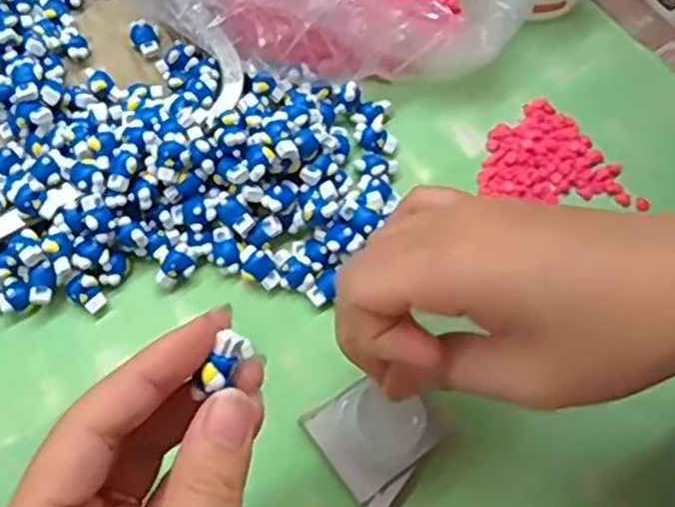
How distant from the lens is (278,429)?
31.1cm

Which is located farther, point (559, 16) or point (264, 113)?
point (559, 16)

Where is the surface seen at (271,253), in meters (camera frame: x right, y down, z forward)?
(-0.033, -0.001, 0.335)

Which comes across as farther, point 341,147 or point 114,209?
point 341,147

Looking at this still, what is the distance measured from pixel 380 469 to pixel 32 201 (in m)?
0.190

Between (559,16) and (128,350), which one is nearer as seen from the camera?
(128,350)

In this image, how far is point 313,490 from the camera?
1.001 feet

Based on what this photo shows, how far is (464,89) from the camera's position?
14.94 inches

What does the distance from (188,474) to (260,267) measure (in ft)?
0.489

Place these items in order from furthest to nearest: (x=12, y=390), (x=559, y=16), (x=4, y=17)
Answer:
(x=559, y=16)
(x=4, y=17)
(x=12, y=390)

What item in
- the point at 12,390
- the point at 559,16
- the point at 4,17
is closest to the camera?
the point at 12,390

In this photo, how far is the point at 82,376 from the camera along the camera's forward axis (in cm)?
31.0

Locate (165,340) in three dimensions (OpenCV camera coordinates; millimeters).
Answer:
(-49, 24, 196)

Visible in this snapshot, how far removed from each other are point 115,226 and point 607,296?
20.2 centimetres

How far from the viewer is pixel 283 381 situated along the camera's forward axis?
1.059 feet

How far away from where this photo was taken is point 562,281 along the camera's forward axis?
0.218 m

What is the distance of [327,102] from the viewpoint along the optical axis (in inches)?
14.42

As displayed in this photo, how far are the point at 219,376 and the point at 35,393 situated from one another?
145mm

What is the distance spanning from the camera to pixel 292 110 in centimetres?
33.8

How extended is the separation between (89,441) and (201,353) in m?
0.037

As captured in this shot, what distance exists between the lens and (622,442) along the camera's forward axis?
0.340 metres

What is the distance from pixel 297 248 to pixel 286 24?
0.112m

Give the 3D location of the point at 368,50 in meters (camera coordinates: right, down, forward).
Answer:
(0.015, -0.104, 0.357)
